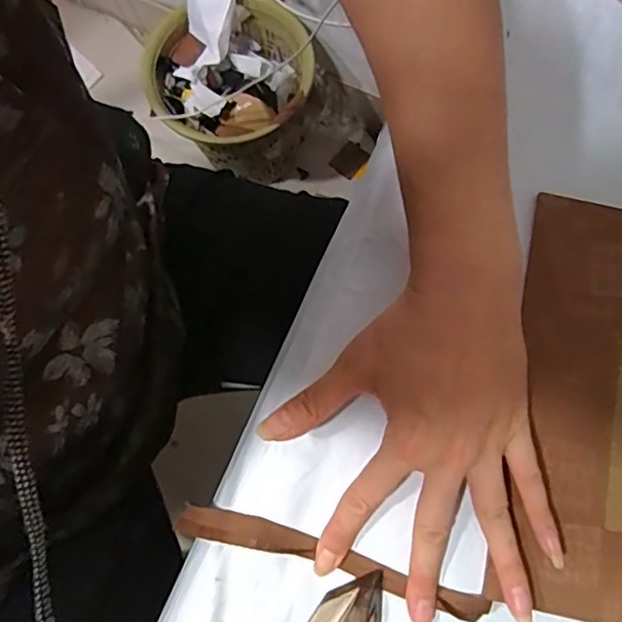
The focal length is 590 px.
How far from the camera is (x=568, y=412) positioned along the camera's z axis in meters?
0.333

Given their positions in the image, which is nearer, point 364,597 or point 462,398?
point 462,398

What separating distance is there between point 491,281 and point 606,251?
5.02 inches

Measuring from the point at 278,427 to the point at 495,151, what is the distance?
17.6 cm

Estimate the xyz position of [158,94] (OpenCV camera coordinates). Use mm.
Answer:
(-232, -339, 909)

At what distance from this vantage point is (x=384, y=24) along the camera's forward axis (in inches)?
10.91

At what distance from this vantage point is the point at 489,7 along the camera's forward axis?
10.16 inches

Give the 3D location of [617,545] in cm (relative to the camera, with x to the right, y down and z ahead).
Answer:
(16.7, 12.5, 32.1)

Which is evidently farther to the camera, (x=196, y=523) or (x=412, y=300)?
(x=196, y=523)

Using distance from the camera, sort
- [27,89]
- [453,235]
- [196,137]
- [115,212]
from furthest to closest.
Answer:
[196,137]
[115,212]
[453,235]
[27,89]

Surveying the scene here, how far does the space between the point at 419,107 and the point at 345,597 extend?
9.99 inches

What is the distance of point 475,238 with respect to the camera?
0.264 m

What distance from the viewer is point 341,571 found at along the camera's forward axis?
332 mm

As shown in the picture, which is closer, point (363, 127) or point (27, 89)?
point (27, 89)

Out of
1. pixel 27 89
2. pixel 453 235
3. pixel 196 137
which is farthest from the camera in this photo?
pixel 196 137

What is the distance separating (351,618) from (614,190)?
0.288 m

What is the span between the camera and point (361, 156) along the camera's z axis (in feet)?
3.758

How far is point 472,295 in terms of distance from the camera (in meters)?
0.271

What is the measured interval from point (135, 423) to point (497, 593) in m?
0.272

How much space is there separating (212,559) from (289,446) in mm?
71

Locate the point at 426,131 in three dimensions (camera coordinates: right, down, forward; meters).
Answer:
(0.056, -0.086, 0.271)

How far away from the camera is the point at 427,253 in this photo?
27.6cm

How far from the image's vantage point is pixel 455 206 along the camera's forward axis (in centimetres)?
26.5
